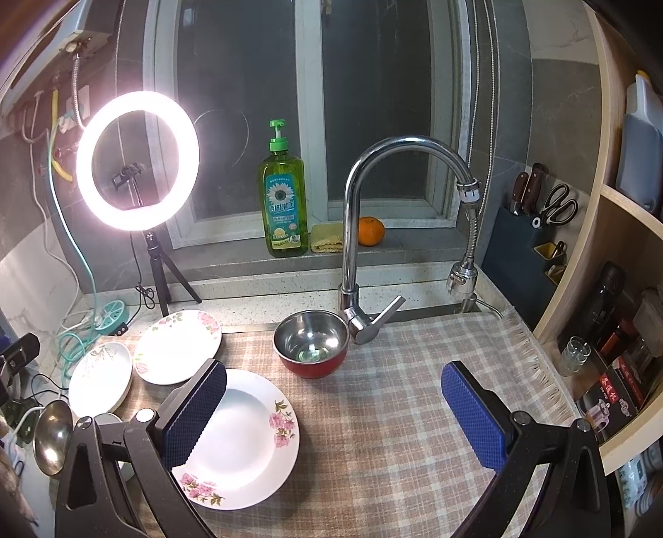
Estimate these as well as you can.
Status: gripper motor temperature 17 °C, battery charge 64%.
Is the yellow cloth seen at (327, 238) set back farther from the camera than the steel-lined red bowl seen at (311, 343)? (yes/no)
Yes
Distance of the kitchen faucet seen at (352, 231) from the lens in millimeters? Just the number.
355
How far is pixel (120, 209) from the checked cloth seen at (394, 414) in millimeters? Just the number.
581
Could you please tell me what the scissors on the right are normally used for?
They are normally used for cutting things such as paper or food packaging.
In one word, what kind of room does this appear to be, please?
Kitchen
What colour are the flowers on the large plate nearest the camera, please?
Pink
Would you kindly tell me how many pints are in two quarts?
Four pints
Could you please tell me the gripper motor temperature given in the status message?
The gripper motor temperature is 17 °C.
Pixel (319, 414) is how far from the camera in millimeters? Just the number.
315
